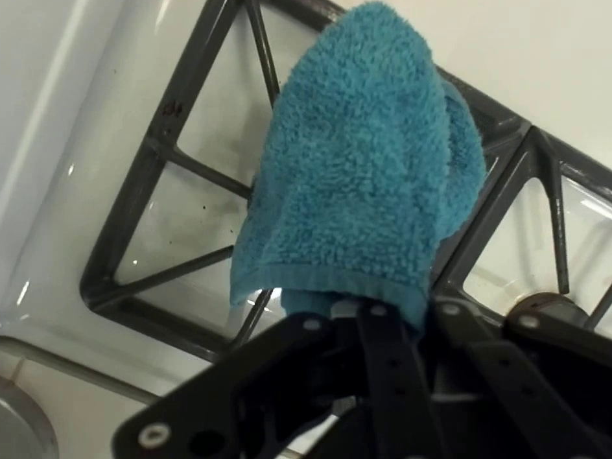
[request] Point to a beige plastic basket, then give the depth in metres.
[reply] I can't tell, because I don't see any beige plastic basket.
